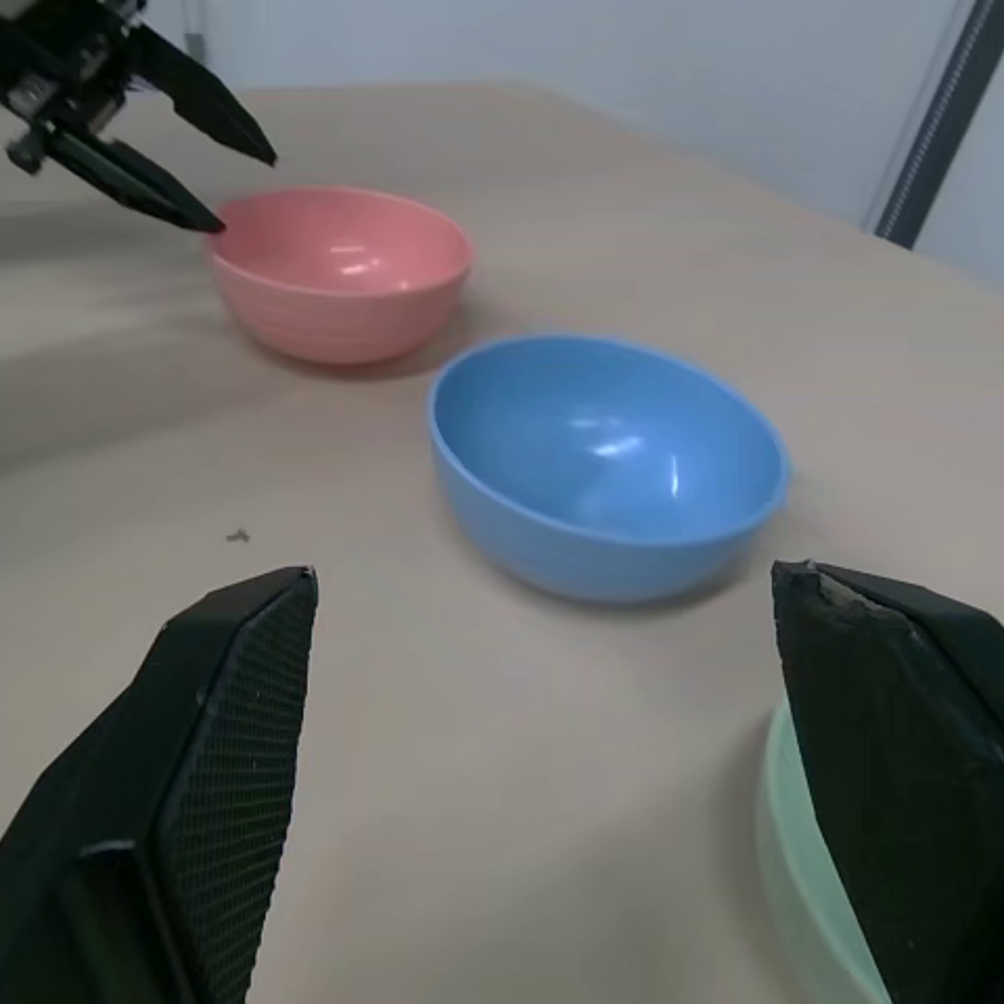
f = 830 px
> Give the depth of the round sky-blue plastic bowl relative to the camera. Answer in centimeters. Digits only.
34
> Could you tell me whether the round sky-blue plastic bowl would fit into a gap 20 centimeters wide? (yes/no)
yes
